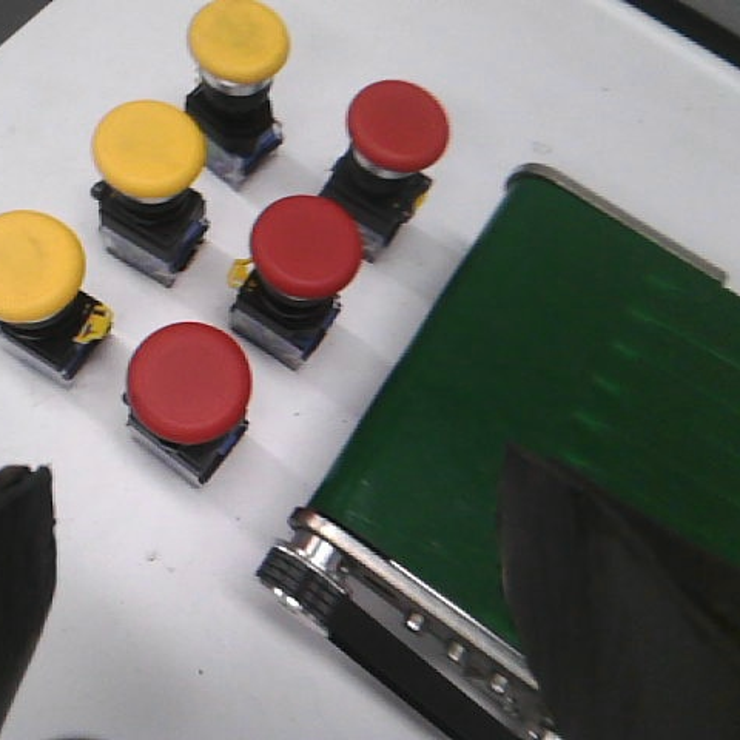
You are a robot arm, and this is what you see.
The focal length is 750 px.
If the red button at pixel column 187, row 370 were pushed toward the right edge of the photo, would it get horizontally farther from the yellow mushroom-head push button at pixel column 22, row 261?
yes
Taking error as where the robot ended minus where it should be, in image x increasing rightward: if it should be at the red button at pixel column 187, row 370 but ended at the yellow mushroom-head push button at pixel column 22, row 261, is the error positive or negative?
negative
